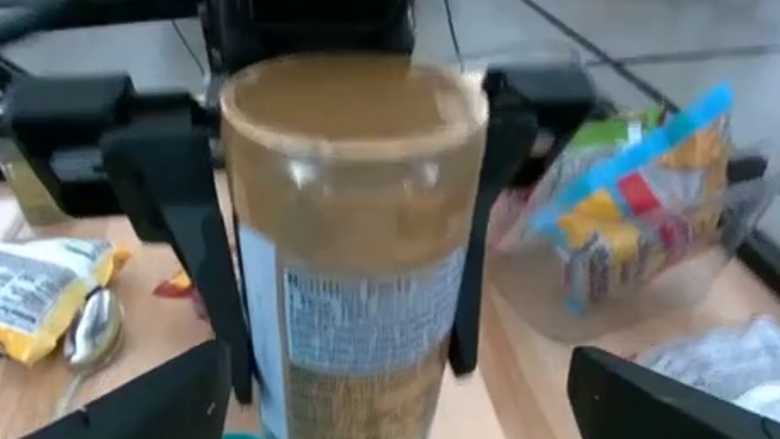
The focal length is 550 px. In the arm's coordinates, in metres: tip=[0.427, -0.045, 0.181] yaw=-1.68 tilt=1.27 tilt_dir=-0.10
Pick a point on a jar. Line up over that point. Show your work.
Jar: pixel (350, 262)
Spot straight below the gripper: below the image
Gap right in the image ≈ -0.011 m
Gap up in the image ≈ 0.015 m
Image right, in the arm's axes = (cos(yaw), sin(yaw)) = (cos(-1.68), sin(-1.68)) = (-0.109, -0.994)
Image up, in the arm's axes = (-sin(yaw), cos(yaw)) = (0.994, -0.109)
Move = gap right * image right + gap up * image up = -0.011 * (-0.109, -0.994) + 0.015 * (0.994, -0.109) = (0.016, 0.009) m
Target = tip + move = (0.427, -0.045) + (0.016, 0.009) = (0.443, -0.036) m
Length of the move = sqrt(0.016^2 + 0.009^2) = 0.018 m
Lined up before the move (within 0.02 m)? 0.018 < 0.02, so yes
